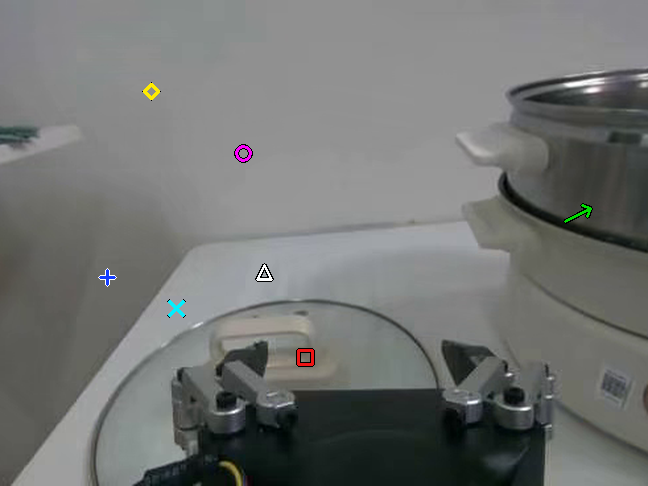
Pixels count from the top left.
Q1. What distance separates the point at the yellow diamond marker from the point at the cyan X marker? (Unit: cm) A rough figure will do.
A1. 32 cm

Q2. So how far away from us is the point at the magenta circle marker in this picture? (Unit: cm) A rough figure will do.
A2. 66 cm

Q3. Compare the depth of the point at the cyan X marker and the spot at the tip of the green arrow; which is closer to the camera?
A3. The spot at the tip of the green arrow

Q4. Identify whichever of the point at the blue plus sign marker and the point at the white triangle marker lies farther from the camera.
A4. The point at the blue plus sign marker

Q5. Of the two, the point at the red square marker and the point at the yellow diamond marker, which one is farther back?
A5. The point at the yellow diamond marker

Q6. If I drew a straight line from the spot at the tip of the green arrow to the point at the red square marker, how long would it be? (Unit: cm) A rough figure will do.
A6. 23 cm

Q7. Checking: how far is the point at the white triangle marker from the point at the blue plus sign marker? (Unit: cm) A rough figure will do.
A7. 34 cm

